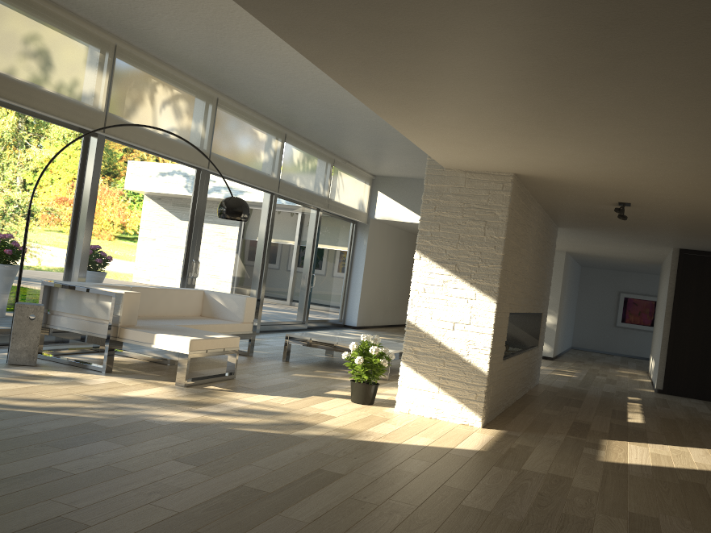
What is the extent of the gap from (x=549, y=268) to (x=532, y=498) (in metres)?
5.21

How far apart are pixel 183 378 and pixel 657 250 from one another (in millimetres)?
7482

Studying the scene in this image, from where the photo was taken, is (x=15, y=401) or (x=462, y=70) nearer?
(x=462, y=70)

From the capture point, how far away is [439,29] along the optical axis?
2.63 m

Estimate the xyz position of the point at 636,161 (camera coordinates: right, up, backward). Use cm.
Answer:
(175, 66, -448)

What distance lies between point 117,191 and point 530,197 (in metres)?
4.14

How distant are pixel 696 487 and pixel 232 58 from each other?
5571 millimetres

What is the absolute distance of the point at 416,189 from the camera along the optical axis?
13783 millimetres

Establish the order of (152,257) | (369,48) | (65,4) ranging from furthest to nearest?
(152,257) > (65,4) > (369,48)

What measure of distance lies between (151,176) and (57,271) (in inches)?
61.6

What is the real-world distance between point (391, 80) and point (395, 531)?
6.60 feet

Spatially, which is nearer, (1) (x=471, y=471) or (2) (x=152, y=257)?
(1) (x=471, y=471)

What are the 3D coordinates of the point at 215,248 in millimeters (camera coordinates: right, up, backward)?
(-1807, 230, -9236)

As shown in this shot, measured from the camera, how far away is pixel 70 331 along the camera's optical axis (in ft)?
19.4

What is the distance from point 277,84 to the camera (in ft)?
26.3

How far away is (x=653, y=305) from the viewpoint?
16.4 meters

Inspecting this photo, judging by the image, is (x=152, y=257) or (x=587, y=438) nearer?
(x=587, y=438)

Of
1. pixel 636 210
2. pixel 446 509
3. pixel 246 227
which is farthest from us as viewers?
pixel 246 227

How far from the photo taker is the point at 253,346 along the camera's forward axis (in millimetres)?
7867

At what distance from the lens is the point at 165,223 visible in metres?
8.18

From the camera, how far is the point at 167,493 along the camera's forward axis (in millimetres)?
3015

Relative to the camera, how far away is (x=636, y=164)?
14.9ft

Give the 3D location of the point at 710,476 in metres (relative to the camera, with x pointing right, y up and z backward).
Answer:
(2.36, -1.40, -4.78)
